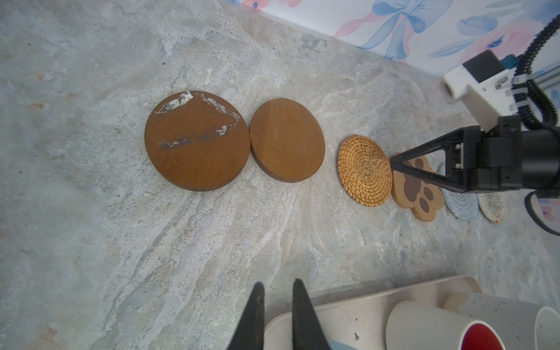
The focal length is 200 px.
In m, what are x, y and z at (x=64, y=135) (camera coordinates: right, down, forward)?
(-0.197, -0.039, 0.183)

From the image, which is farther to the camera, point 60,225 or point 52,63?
point 52,63

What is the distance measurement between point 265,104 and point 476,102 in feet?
0.804

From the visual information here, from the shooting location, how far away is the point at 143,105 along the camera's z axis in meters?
0.215

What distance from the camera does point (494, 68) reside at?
213mm

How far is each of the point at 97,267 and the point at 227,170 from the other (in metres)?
0.137

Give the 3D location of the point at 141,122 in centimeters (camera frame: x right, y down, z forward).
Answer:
(-14.3, -5.7, 21.1)

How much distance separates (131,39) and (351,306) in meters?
0.395

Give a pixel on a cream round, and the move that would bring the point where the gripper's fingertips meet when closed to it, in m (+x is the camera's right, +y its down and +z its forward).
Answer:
(492, 206), offset (0.449, -0.001, 0.311)

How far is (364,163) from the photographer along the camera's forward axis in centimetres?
30.5

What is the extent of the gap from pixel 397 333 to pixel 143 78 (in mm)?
404

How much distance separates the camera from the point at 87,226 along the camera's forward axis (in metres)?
0.174

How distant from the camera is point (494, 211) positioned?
402 mm

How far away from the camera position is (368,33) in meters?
0.388

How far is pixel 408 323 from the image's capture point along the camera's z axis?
228 millimetres

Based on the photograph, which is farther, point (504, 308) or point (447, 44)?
point (447, 44)

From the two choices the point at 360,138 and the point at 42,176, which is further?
the point at 360,138

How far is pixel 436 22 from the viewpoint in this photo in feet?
1.235
